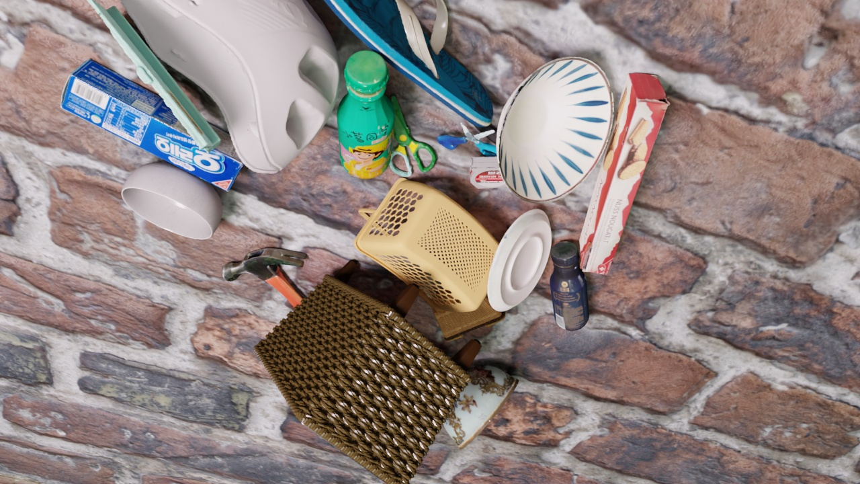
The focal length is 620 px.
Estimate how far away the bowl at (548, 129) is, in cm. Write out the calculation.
Edges: (555, 59), (554, 200)
Real size ≈ 17.1 cm
Size in pixels = √((555 - 554)² + (200 - 59)²) = 141 px
Distance from the camera = focal length · real size / size in pixels = 620 · 17.1 / 141 = 75.2 cm
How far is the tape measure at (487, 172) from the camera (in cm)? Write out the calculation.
Edges: (470, 182), (504, 182)
Real size ≈ 4.7 cm
Size in pixels = 504 - 470 = 34 px
Distance from the camera = focal length · real size / size in pixels = 620 · 4.7 / 34 = 85.7 cm
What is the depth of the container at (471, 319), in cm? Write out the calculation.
Edges: (443, 337), (504, 312)
Real size ≈ 10.7 cm
Size in pixels = √((504 - 443)² + (337 - 312)²) = 66 px
Distance from the camera = focal length · real size / size in pixels = 620 · 10.7 / 66 = 100.5 cm
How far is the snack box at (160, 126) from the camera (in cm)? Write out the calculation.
Edges: (67, 79), (241, 168)
Real size ≈ 25.5 cm
Size in pixels = √((241 - 67)² + (168 - 79)²) = 195 px
Distance from the camera = focal length · real size / size in pixels = 620 · 25.5 / 195 = 81.1 cm
